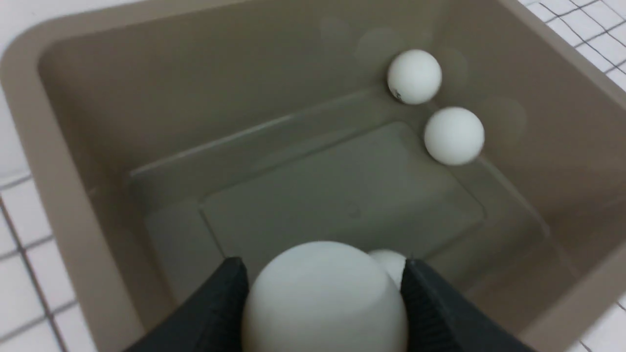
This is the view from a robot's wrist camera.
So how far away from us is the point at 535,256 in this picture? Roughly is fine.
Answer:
28 centimeters
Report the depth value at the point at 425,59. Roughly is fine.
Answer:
33 centimeters
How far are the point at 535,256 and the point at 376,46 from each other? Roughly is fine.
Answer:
18 centimeters
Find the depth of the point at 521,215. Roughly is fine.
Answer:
32 centimeters
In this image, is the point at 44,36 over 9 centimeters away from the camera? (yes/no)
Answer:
yes
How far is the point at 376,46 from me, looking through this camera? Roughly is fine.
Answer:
32 centimeters
